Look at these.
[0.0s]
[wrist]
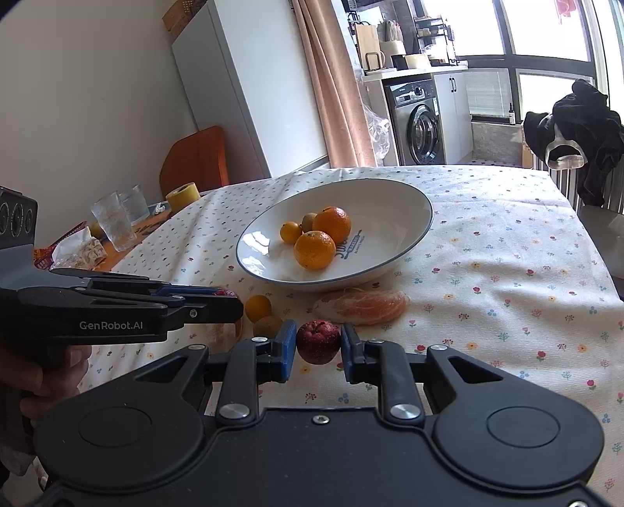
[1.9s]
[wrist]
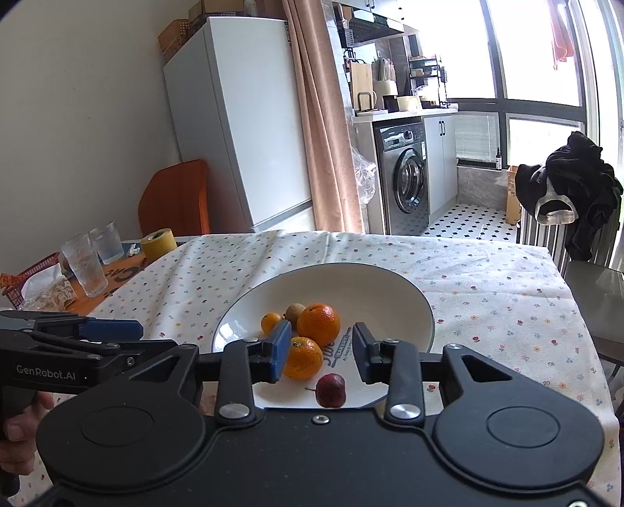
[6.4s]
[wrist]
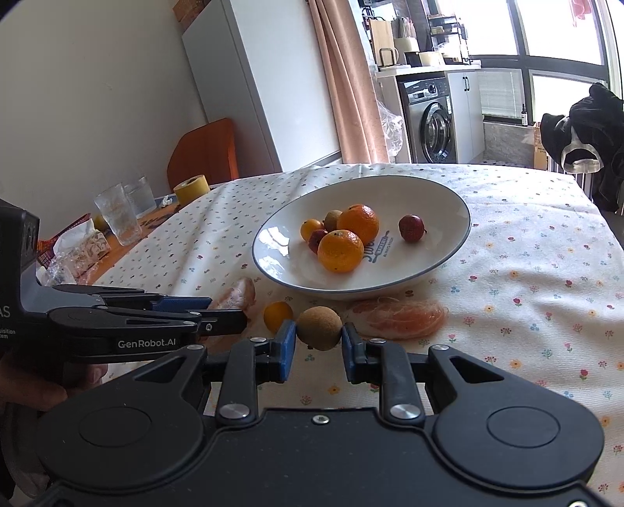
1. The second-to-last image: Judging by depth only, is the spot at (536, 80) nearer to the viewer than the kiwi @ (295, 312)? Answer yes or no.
no
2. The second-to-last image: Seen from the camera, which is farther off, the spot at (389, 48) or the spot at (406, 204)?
the spot at (389, 48)
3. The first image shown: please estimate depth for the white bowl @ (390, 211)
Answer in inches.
12.7 in
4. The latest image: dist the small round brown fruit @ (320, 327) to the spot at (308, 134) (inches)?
44.2 in
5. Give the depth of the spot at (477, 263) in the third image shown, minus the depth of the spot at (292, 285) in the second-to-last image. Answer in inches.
-4.4 in
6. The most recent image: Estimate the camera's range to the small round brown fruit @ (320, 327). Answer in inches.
5.2 in
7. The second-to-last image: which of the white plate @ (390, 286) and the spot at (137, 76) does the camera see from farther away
the spot at (137, 76)
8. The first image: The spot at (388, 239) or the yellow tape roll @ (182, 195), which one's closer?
the spot at (388, 239)
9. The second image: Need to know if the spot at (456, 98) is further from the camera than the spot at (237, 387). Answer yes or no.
yes
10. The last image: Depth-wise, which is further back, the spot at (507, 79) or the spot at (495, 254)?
the spot at (507, 79)
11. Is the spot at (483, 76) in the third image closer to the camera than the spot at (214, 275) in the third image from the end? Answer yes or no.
no
